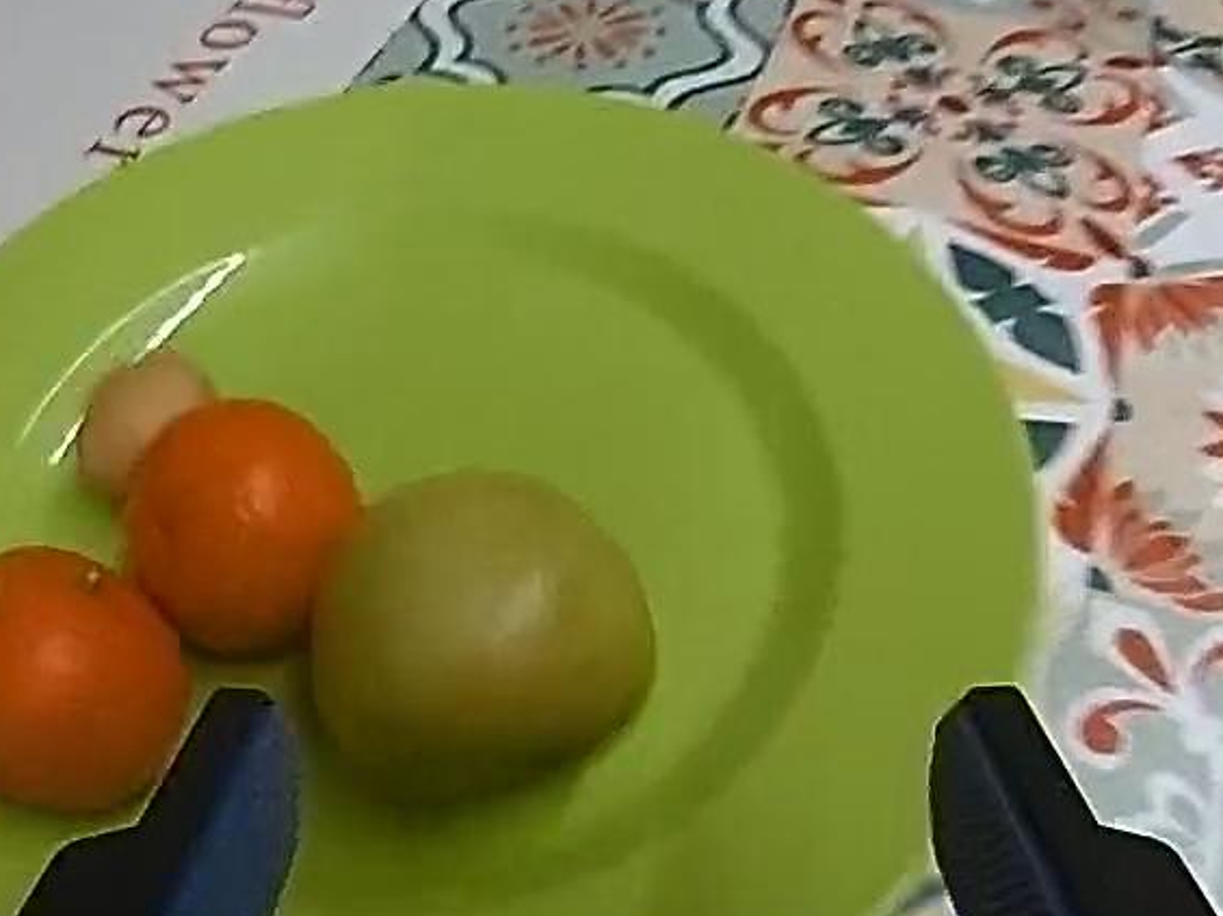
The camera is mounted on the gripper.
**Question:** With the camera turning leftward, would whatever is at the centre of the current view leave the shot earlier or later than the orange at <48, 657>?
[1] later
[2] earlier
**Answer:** 2

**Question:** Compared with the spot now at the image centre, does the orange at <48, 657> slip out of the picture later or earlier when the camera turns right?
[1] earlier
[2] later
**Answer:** 1

